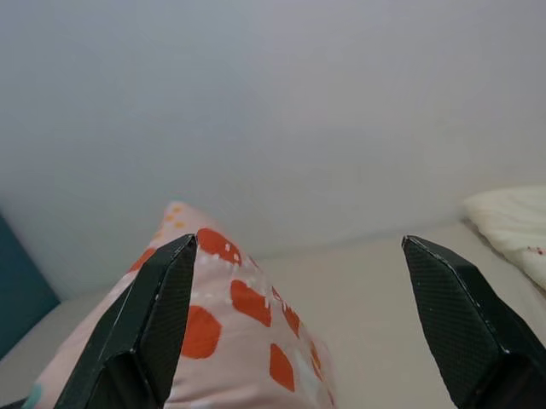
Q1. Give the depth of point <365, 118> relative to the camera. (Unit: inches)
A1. Looks like 33.1 in.

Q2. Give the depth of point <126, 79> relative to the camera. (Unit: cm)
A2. I'd say 84.9 cm.

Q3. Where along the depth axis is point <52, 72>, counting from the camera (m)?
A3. 0.858 m.

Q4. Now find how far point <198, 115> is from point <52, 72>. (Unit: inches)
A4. Close to 15.2 in.

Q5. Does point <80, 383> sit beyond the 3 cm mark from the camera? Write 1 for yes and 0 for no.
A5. 1

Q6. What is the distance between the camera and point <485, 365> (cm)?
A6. The depth is 7.0 cm.

